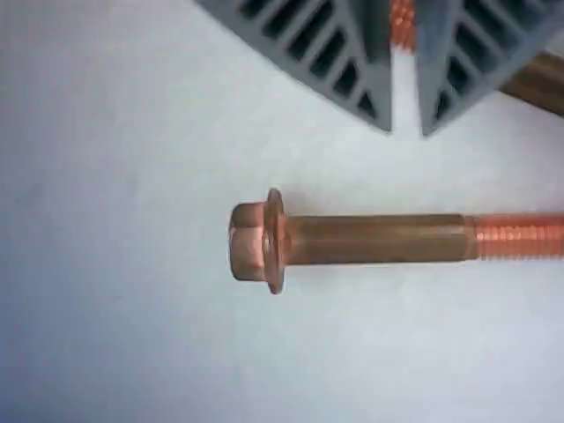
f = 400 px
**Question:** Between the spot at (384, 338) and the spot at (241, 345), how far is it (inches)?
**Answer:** 2.5 in.

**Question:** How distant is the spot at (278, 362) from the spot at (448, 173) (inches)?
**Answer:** 4.9 in.

